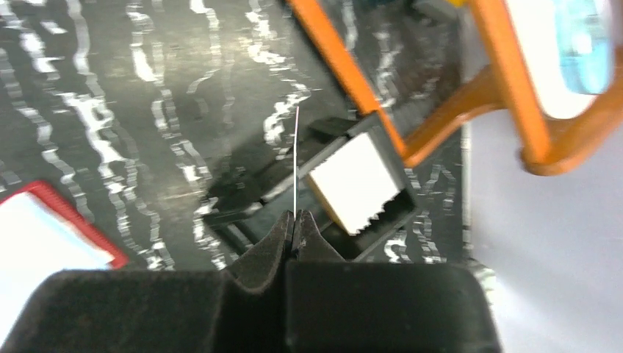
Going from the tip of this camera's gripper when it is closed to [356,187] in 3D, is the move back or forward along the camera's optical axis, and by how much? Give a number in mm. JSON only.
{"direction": "forward", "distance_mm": 160}

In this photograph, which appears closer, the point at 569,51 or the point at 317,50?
the point at 569,51

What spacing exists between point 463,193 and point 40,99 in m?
0.48

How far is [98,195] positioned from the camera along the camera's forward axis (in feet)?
0.93

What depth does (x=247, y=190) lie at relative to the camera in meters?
0.30

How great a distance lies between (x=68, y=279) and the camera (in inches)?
1.28

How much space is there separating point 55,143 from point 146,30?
121mm

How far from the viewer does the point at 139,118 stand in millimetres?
279

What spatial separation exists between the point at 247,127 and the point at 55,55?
0.16 meters

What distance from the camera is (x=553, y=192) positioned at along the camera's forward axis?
0.36 m

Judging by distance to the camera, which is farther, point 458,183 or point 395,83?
point 458,183

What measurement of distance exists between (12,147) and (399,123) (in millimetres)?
364

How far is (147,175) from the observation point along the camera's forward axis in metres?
0.29

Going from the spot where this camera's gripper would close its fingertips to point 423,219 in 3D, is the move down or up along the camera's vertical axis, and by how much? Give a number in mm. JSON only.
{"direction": "down", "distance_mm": 36}

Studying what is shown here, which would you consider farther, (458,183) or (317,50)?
(458,183)

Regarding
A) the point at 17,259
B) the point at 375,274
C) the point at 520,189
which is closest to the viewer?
the point at 375,274

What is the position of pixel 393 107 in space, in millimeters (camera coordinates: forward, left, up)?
(362, -93, 83)

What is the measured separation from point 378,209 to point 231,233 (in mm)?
150

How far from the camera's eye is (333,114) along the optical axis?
1.125 ft

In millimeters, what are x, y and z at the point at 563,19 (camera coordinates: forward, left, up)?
(207, -165, 105)

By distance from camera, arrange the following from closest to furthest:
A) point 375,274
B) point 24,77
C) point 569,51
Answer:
point 375,274 → point 569,51 → point 24,77

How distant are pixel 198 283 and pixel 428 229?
0.44 metres

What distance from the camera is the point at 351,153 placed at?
296 millimetres

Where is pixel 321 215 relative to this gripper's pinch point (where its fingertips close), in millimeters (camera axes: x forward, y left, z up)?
(218, -19, -23)

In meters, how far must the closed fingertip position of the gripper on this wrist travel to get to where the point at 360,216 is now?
0.18

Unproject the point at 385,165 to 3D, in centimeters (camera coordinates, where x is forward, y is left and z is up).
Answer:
(31.4, -7.2, 1.4)

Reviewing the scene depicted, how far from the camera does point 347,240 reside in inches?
12.96
